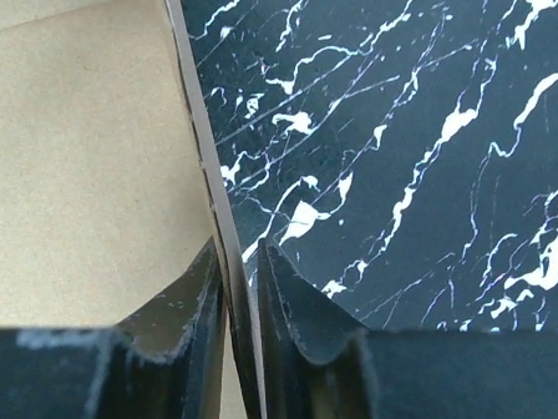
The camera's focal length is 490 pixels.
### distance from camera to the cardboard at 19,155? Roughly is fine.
0.18 m

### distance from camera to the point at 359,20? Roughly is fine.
0.24 m

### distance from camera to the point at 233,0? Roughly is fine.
0.22 m

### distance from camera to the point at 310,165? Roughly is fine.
0.24 m

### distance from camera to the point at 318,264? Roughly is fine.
0.26 m

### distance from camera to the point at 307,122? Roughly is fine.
0.24 m

